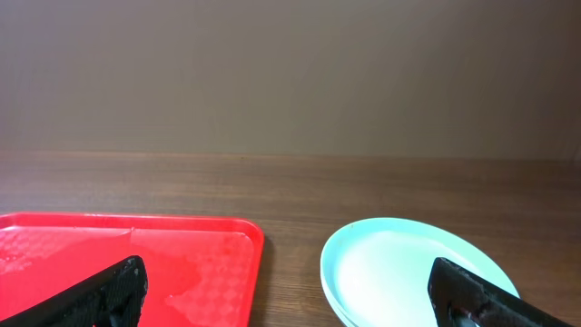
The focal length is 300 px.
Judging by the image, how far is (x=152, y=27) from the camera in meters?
0.544

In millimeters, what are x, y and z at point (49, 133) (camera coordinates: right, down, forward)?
(-541, -65, 662)

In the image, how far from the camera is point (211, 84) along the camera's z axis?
0.581 metres

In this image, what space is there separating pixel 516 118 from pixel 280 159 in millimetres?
466

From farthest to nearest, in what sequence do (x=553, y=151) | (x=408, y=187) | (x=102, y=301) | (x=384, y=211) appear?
(x=553, y=151) > (x=408, y=187) > (x=384, y=211) > (x=102, y=301)

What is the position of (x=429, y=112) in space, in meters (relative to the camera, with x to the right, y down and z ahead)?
(0.277, -0.098, 0.572)

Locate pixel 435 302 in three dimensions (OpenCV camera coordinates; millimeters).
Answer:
(46, 43, 91)

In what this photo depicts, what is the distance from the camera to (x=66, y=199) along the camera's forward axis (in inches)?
19.10

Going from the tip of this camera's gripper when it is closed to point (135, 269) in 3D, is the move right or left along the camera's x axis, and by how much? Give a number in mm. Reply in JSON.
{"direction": "left", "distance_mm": 46}

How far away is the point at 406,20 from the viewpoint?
1.664 ft

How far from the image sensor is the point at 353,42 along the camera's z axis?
52.9 centimetres

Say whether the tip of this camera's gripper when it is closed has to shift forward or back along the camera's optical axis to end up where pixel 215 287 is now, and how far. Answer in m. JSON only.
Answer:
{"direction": "forward", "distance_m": 0.221}

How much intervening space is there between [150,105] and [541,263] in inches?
26.99

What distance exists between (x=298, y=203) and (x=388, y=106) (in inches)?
10.78

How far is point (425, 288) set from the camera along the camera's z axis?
1.008 feet

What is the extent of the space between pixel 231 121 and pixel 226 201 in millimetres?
202

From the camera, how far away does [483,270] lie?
31.3 cm

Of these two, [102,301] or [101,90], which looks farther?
[101,90]

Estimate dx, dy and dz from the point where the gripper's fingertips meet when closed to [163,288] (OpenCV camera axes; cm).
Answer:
(-13.3, 10.0, 21.9)

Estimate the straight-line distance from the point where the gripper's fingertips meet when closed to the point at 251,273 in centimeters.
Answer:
25.1

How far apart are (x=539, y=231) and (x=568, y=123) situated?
0.305 meters

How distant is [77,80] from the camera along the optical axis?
0.601 m

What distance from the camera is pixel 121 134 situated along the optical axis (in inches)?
25.48

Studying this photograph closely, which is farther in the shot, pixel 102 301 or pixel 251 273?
pixel 251 273

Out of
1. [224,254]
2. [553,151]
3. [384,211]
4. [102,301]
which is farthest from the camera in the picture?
[553,151]

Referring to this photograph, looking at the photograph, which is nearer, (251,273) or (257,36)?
(251,273)

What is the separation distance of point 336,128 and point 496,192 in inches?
11.73
